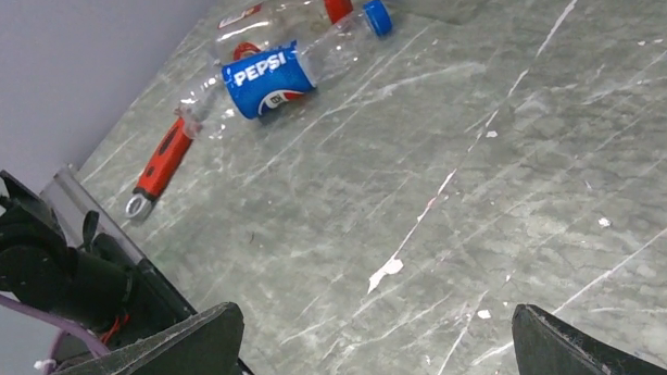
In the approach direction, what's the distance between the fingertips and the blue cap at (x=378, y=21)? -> 37.6 cm
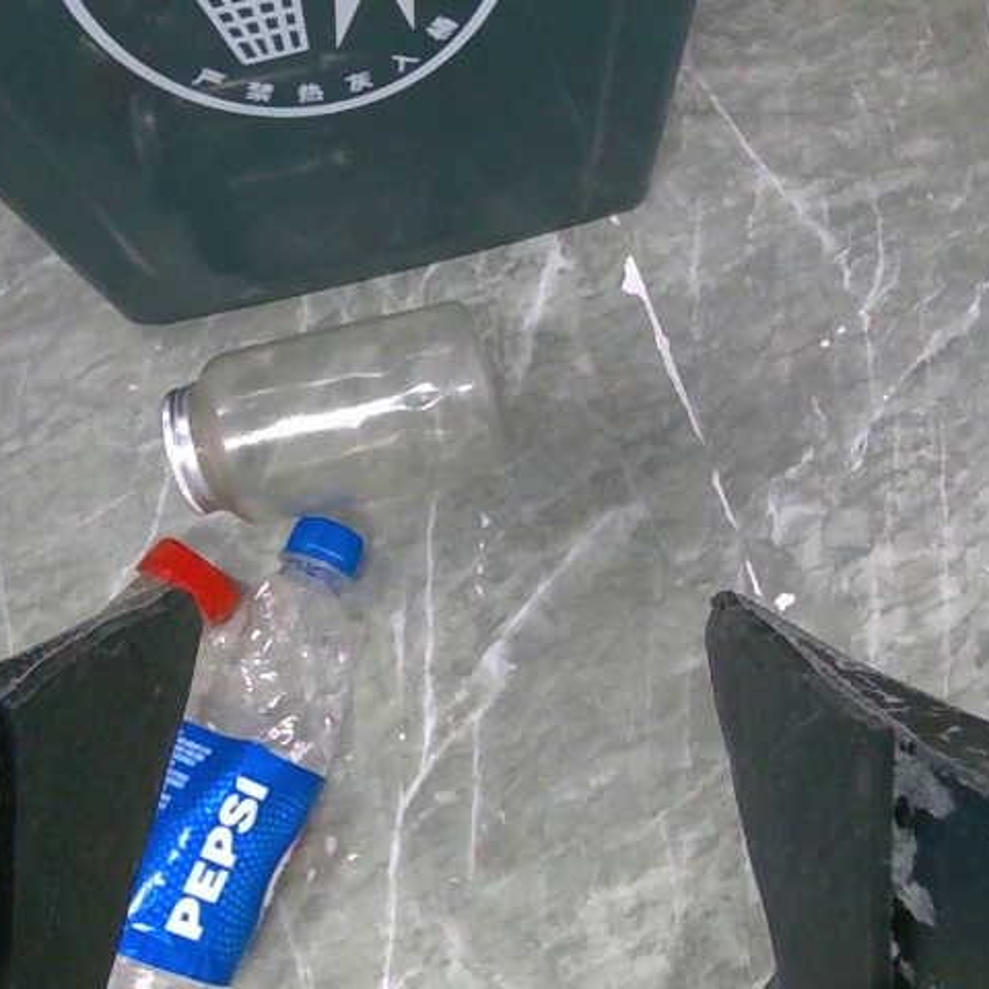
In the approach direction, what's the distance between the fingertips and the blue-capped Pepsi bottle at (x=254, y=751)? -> 5.0 cm
